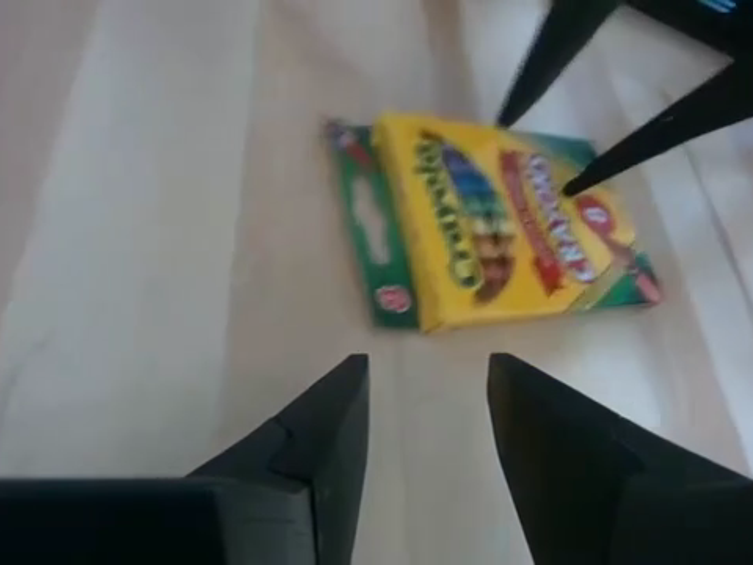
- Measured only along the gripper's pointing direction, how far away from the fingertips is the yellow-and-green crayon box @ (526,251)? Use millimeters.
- 58 millimeters
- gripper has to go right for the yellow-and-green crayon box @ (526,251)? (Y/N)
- Y
